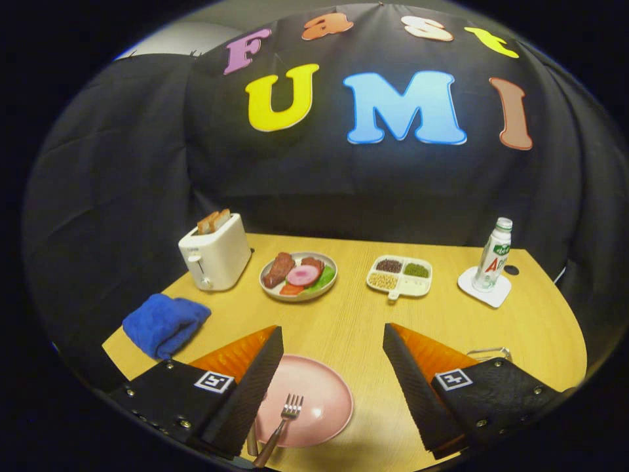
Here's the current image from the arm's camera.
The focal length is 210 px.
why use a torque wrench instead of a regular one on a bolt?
A torque wrench lets you tighten the bolt to a set torque, so it's neither too loose nor overtightened.
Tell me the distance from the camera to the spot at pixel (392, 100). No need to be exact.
48 cm.
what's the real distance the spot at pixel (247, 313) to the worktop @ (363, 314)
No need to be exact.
24 cm.
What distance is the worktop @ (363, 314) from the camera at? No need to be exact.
39 cm.
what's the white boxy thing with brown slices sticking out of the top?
It's a toaster with bread in it.
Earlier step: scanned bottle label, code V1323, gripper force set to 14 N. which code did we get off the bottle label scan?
The bottle label scan gave code V1323.
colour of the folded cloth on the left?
The folded cloth is blue.
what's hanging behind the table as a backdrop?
A black cloth with big colourful letters on it hangs behind the table.
